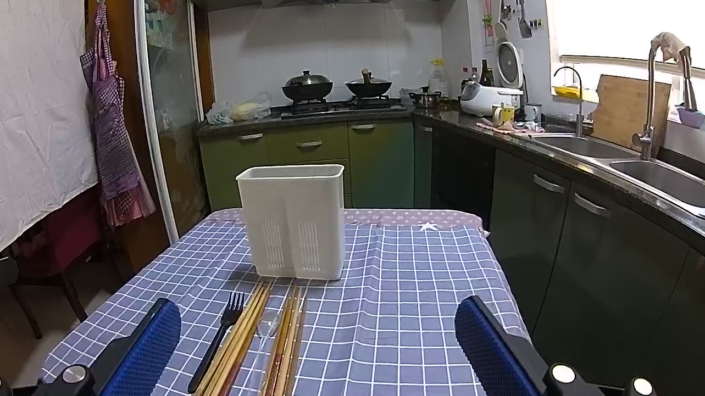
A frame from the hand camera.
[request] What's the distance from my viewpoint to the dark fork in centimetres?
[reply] The camera is 43.1 centimeters from the dark fork.
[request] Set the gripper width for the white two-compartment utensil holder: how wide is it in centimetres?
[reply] I'd estimate 14.0 centimeters.
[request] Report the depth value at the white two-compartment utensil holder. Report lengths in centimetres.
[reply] 45.2 centimeters or so.
